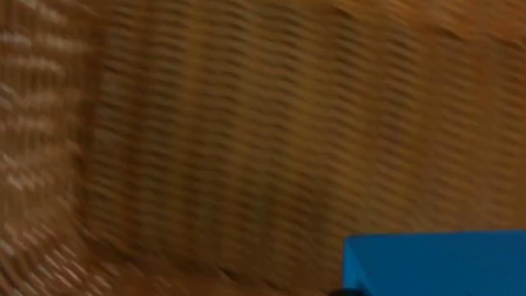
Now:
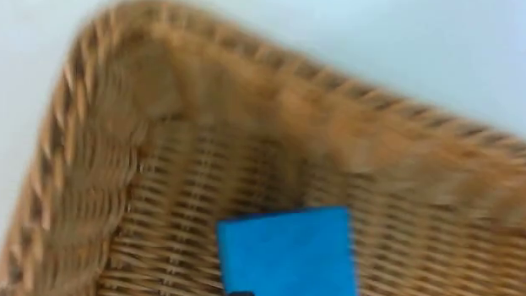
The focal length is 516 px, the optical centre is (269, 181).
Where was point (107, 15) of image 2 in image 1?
out of view
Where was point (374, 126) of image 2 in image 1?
out of view
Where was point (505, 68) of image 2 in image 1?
out of view
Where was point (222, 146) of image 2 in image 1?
[193, 8]
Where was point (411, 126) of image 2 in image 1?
out of view
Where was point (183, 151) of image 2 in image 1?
[155, 19]
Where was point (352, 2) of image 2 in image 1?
out of view
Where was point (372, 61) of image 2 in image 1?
out of view
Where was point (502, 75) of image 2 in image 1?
out of view
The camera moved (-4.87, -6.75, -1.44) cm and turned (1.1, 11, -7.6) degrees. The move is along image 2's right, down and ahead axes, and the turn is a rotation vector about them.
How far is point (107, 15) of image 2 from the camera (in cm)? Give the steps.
Match in image 1: out of view, so can't triangulate
Depth by eye ~ 18.9 cm
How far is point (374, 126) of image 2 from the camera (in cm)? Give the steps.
Match in image 1: out of view, so can't triangulate
Depth by eye ~ 22.3 cm
